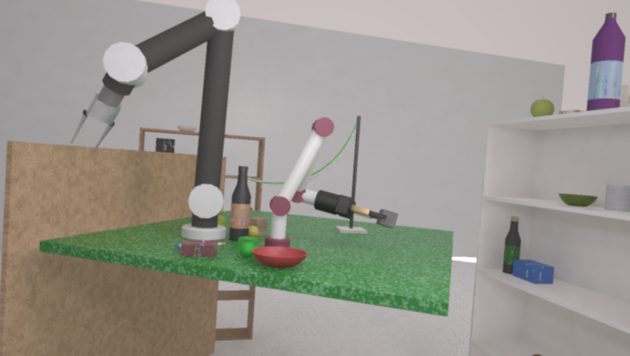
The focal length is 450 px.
I'm checking: the spot at pixel x=382, y=232 further than 0.8 meters from the camera?
A: No
B: Yes
Answer:
B
Which is closest to the camera between the bottle seen at x=240, y=207 and the ball seen at x=247, y=249?
A: the bottle
B: the ball
Answer:
B
Find the depth of the bowl seen at x=279, y=252.
A: 1.69 meters
B: 1.16 meters
C: 2.47 meters
Answer:
B
is the box seen at x=199, y=248 closer than 0.7 meters to the camera
A: No
B: Yes
Answer:
A
